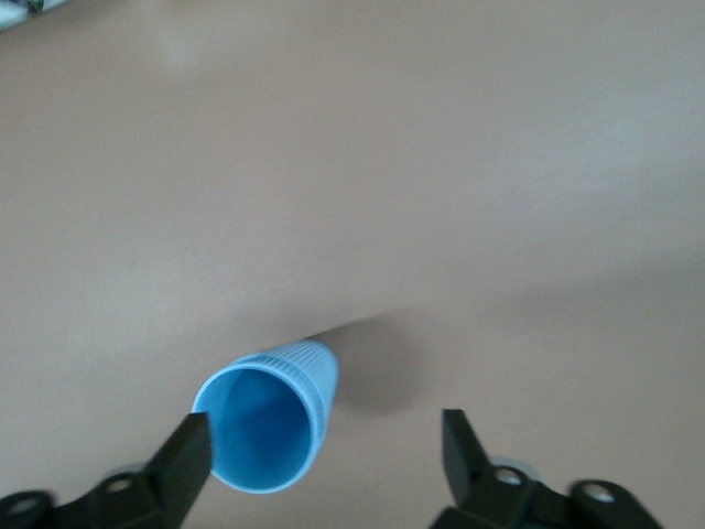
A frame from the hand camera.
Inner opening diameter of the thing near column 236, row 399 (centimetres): 7.2 centimetres
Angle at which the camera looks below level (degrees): 80°
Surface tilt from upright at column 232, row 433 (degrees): 3°
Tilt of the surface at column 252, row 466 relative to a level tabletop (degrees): 87°
